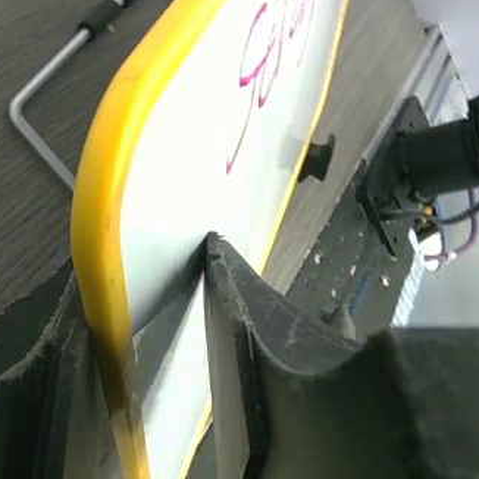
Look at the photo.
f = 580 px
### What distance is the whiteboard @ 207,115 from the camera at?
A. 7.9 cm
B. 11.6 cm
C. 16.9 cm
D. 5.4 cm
B

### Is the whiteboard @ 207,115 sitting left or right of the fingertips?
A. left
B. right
B

